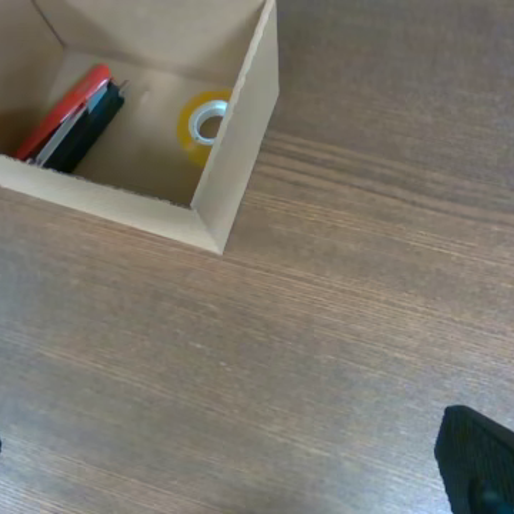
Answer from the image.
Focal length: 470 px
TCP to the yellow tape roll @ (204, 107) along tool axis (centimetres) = 29
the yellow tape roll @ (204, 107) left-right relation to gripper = left
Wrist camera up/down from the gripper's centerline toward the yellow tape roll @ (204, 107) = up
